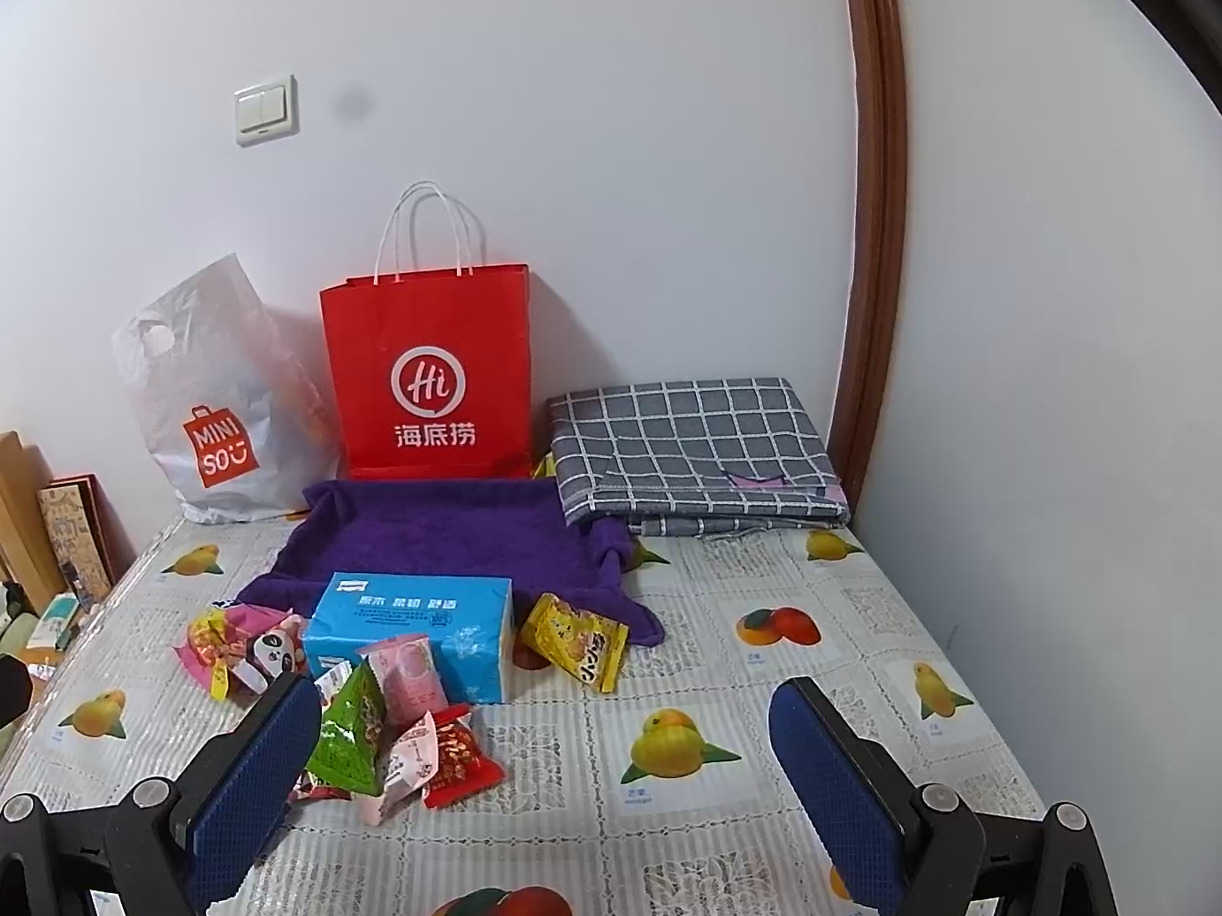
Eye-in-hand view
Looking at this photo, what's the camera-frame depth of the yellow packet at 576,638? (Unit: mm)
409 millimetres from the camera.
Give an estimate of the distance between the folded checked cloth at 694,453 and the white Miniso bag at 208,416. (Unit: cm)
I get 58.8 centimetres.
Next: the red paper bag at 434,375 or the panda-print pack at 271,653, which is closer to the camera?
The panda-print pack is closer to the camera.
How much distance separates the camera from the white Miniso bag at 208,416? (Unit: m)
About 0.545 metres.
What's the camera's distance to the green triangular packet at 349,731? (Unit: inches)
12.0 inches or so.
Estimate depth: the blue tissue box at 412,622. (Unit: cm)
39.1 centimetres or so.
